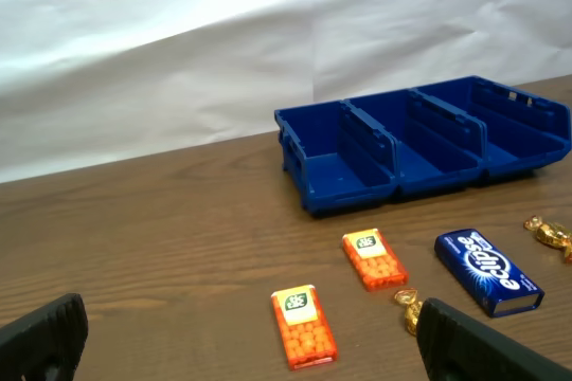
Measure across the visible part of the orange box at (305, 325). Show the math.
Real span ≈ 3.5 cm
Opposite edges: (281, 332), (325, 320)
Span in pixels = sqrt((325 - 281)^2 + (332 - 320)^2) = 46 px
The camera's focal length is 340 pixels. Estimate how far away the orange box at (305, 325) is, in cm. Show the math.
Distance from the camera = focal length * real span / span in pixels = 340 * 3.5 / 46 = 25.9 cm
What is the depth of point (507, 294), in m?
0.25
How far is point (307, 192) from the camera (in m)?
0.37
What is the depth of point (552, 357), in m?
0.23
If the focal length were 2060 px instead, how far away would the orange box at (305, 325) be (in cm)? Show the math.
Distance from the camera = focal length * real span / span in pixels = 2060 * 3.5 / 46 = 156.7 cm
